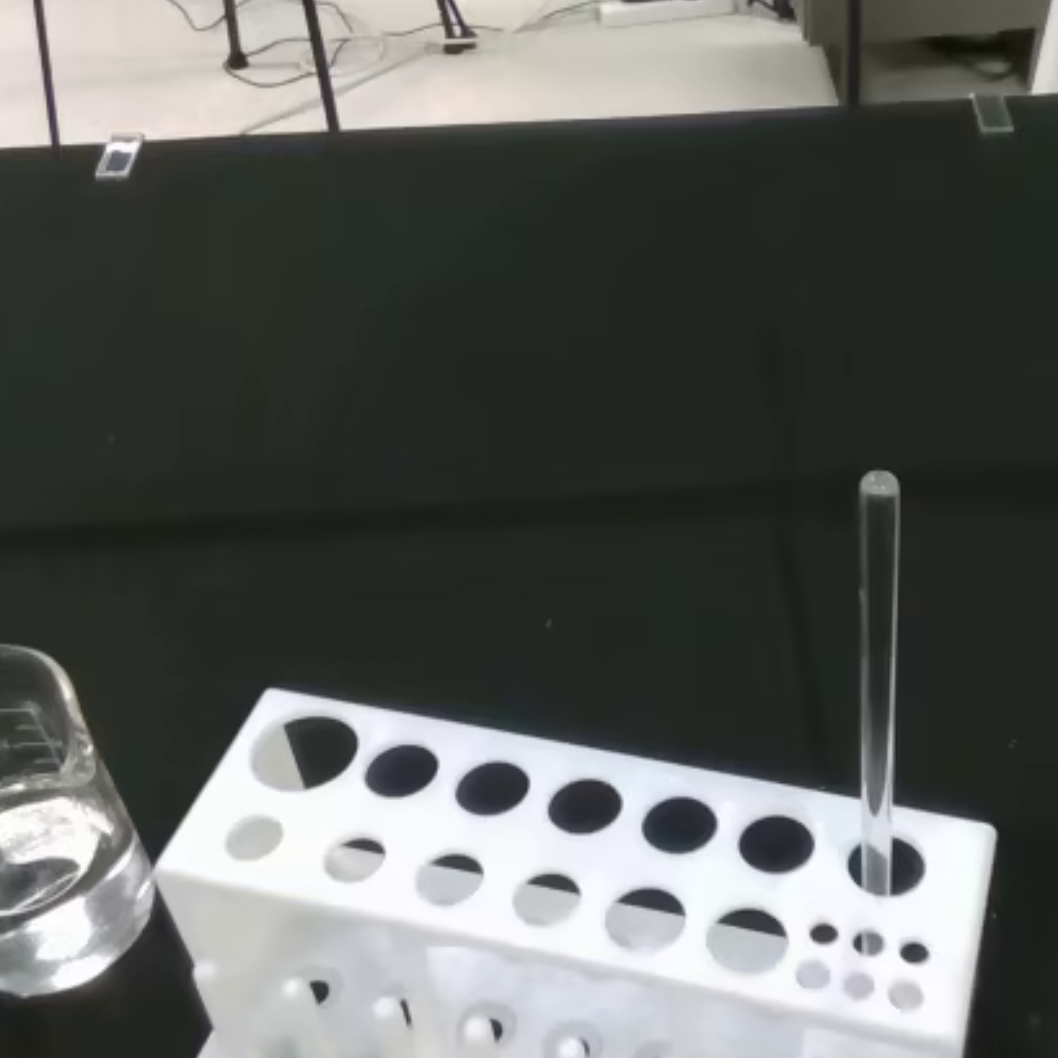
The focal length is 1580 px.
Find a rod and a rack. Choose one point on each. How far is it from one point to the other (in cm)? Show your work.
Rod: pixel (878, 681), depth ≈ 35.8 cm
Rack: pixel (585, 924), depth ≈ 42.7 cm
Offset in the image plane ≈ 10.1 cm
Depth offset = 42.7 - 35.8 = 6.9 cm
Straight-line distance = sqrt(offset in the image plane^2 + depth offset^2) = sqrt(10.1^2 + 6.9^2) = 12.2 cm
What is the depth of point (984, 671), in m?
0.611
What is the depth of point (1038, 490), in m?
0.687
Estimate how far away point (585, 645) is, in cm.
62.4
